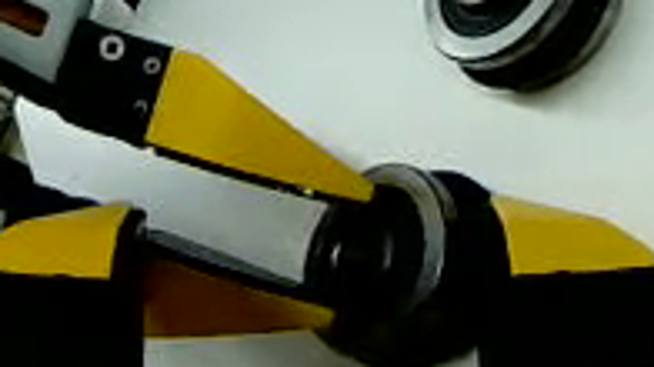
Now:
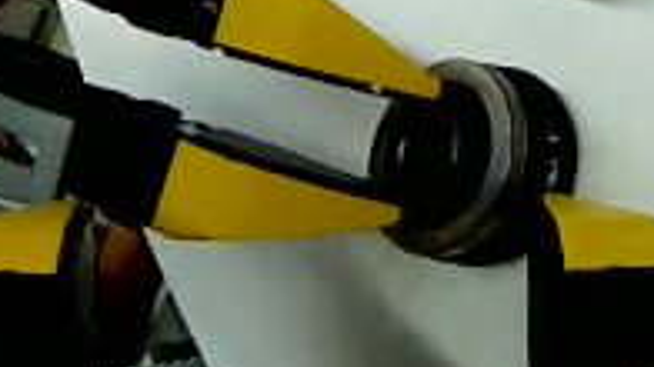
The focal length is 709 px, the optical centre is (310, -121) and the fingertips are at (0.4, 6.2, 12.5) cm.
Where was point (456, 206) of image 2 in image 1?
[390, 309]
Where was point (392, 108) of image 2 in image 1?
[327, 213]
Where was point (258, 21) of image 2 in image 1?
[190, 122]
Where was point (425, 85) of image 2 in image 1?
[358, 188]
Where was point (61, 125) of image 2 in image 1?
out of view
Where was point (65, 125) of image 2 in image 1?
out of view
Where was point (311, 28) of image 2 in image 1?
[244, 130]
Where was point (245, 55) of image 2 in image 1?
[176, 154]
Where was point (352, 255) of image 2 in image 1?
[287, 357]
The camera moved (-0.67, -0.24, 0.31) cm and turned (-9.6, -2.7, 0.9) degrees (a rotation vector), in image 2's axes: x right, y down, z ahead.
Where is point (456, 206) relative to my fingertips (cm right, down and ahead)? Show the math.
Match in image 1: (390, 309)
Lens distortion: too large to triangulate
Depth ≈ 12.0 cm
Right of the camera ≈ 2.7 cm
Down from the camera ≈ 6.1 cm
Offset = (right, down, depth) − fingertips = (2.7, 6.1, 12.0) − (0.4, 6.2, 12.5) = (2.3, -0.1, -0.5) cm
Between the fingers? maybe
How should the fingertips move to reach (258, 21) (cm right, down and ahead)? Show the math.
Match in image 1: (190, 122)
Lens distortion: too large to triangulate
Depth ≈ 13.4 cm
Right of the camera = (x − centre x) × depth ÷ focal length = (258 − 310) × 13.4 ÷ 709 = -1.0 cm
Down from the camera = (y − centre y) × depth ÷ focal length = (21 − (-121)) × 13.4 ÷ 709 = 2.7 cm
Offset = (right, down, depth) − fingertips = (-1.0, 2.7, 13.4) − (0.4, 6.2, 12.5) = (-1.4, -3.5, 0.9) cm
Between the fingers? no
